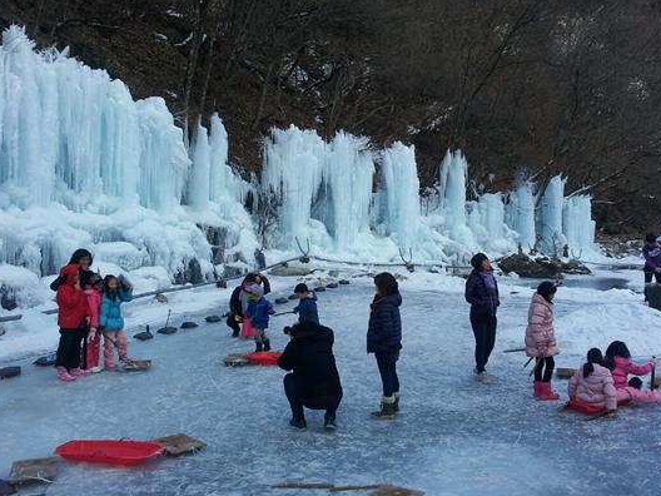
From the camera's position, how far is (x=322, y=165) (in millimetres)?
20594

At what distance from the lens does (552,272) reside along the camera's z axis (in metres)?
22.4

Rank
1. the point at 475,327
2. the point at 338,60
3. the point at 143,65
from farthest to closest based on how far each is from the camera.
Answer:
the point at 338,60 → the point at 143,65 → the point at 475,327

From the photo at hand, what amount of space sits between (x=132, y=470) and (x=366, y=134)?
2583cm

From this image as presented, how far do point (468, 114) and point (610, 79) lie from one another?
6467mm

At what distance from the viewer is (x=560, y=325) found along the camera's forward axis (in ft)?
31.4

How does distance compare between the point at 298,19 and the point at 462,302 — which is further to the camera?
the point at 298,19

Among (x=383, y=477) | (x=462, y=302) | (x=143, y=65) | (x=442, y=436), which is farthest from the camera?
(x=143, y=65)

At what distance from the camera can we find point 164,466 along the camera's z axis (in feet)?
15.8

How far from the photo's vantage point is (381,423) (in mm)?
5796

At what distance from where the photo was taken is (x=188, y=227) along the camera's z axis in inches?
589

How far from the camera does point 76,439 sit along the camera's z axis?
17.5 ft

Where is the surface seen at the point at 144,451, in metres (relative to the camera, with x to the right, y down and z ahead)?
(-1.29, 1.41, 4.88)

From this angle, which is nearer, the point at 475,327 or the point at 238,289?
the point at 475,327

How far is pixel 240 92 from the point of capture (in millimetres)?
25858

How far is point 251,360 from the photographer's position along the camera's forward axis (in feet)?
26.1

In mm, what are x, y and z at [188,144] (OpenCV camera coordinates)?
(-3698, -2695, 17940)

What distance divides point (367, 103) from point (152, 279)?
63.6ft

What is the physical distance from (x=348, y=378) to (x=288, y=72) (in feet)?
76.2

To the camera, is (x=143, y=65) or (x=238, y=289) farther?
(x=143, y=65)

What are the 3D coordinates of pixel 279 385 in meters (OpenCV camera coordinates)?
(-0.51, 1.39, 7.02)

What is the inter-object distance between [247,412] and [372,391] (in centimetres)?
135

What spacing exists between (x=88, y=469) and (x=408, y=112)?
2805 centimetres
